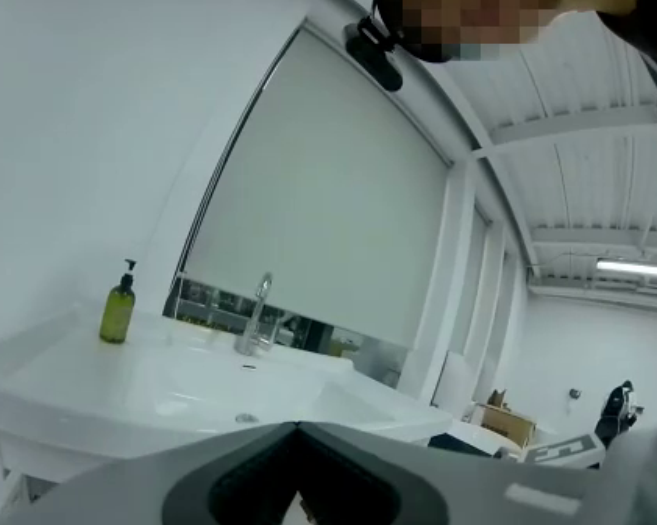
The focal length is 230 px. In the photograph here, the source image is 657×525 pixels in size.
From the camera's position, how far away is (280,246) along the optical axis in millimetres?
989

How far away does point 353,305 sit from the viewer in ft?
4.048

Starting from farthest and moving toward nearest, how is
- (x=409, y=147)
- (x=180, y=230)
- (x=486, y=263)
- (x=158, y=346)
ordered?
(x=486, y=263), (x=409, y=147), (x=180, y=230), (x=158, y=346)

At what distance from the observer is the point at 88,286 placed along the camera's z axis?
17.31 inches

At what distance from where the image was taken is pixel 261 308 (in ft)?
2.194

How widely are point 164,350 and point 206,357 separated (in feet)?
0.365

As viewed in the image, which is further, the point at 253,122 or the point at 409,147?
the point at 409,147

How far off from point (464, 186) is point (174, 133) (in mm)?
2060

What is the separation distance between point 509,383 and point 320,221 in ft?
14.266

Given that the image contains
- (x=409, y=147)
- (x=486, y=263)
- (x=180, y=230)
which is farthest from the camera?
(x=486, y=263)

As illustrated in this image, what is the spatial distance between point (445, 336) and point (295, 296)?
4.067 ft

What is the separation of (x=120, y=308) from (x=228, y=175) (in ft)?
2.172

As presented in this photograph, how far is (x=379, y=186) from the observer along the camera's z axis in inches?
55.45

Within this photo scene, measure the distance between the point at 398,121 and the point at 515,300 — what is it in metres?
3.032

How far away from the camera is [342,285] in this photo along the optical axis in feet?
3.906

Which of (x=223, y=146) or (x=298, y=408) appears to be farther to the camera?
(x=223, y=146)

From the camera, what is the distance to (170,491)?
1.37 inches

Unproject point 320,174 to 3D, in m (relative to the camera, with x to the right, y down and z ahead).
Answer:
(-0.032, -0.428, 1.141)

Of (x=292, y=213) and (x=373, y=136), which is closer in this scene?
(x=292, y=213)

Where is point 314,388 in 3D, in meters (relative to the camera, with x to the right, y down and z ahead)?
(-0.039, 0.409, 0.697)

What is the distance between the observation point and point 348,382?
0.758 meters

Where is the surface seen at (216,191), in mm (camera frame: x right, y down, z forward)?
(-417, -284, 839)

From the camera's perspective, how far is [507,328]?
9.243 ft
